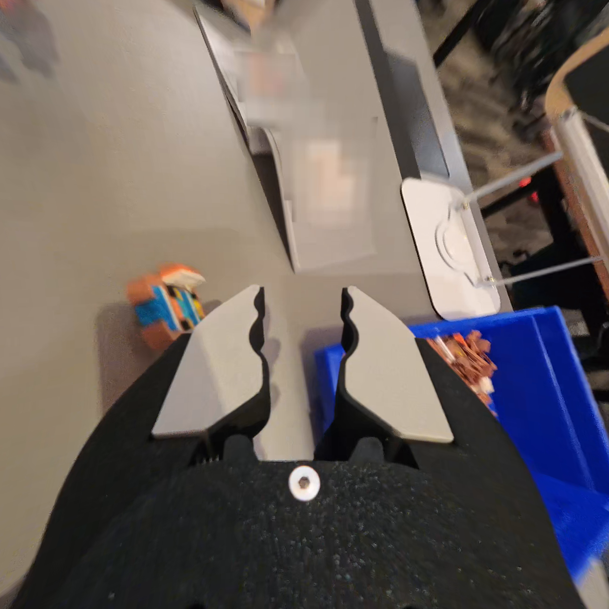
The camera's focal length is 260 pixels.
Operator: Need depth of the blue parts bin at pixel (540, 395) from the camera. [m]
Robot: 0.314 meters
Operator: The surface at (323, 65) or the part-built lego model at pixel (168, 303): which one is farther away from the camera?
Robot: The surface at (323, 65)
Operator: Which is closer: the surface at (372, 239), the surface at (443, 424)?
Robot: The surface at (443, 424)
Operator: Where along the depth axis is the surface at (503, 51), counting from the camera (m)?
Robot: 3.206 meters
Operator: From the camera's viewpoint, is the surface at (376, 54) closer in than the surface at (235, 28)? (Y/N)
Robot: N
Operator: What's the distance between the part-built lego model at pixel (168, 303) and the blue parts bin at pixel (540, 395) (m)?
Robot: 0.424 meters
Operator: The surface at (434, 556) — depth (m)?
Robot: 0.042 meters
